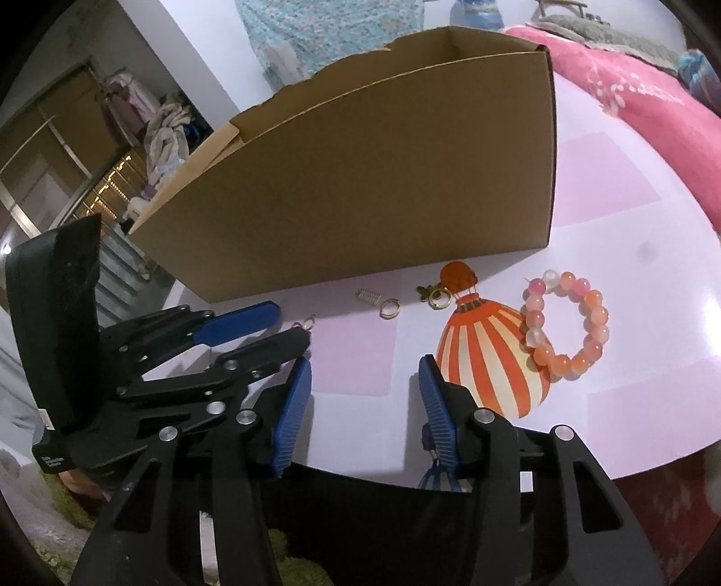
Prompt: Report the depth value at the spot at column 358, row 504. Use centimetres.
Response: 10.8 cm.

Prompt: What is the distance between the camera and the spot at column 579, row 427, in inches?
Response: 3.3 in.

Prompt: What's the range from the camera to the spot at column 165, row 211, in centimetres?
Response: 13.3 cm.

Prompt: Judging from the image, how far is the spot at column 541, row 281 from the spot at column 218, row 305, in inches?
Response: 10.3 in.

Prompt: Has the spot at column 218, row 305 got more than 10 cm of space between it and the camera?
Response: Yes.

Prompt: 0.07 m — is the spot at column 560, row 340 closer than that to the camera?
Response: No.

